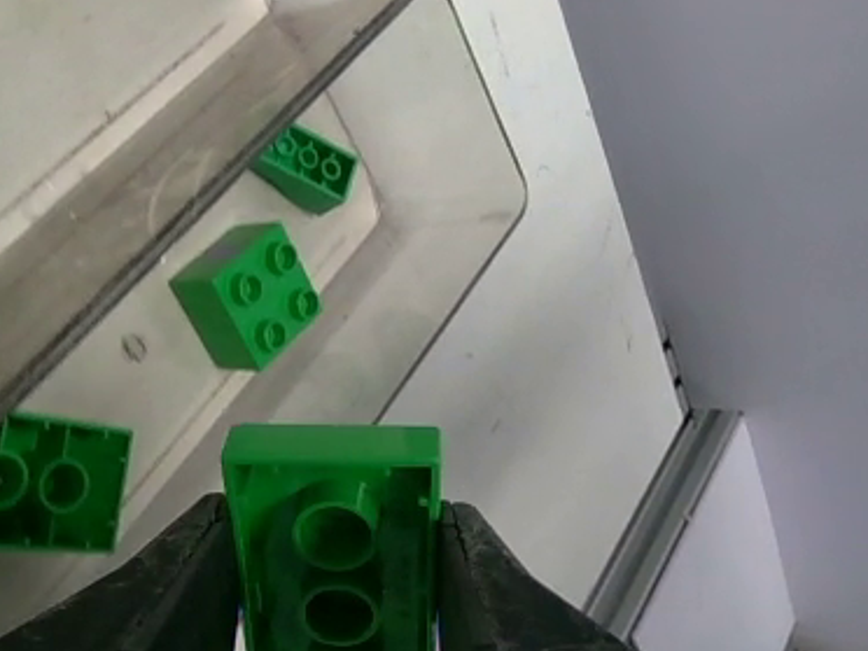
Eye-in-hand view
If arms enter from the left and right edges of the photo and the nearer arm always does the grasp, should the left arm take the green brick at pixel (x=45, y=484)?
yes
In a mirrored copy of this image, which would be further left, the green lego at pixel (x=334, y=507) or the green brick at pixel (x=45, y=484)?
the green lego
